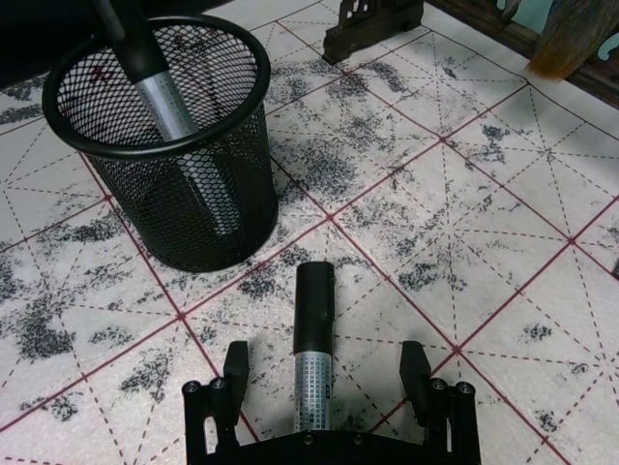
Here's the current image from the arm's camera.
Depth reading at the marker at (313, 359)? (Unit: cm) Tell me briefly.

The camera is 16.9 cm from the marker at (313, 359).

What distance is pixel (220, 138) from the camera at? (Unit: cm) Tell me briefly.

I'd estimate 13.5 cm.

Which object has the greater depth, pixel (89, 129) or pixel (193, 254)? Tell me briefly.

It would be pixel (193, 254).

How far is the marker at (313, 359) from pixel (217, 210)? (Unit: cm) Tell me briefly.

approx 7.9 cm

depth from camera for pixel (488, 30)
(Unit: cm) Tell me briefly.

About 23.7 cm.

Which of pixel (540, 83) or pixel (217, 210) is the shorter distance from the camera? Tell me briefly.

That's pixel (217, 210).

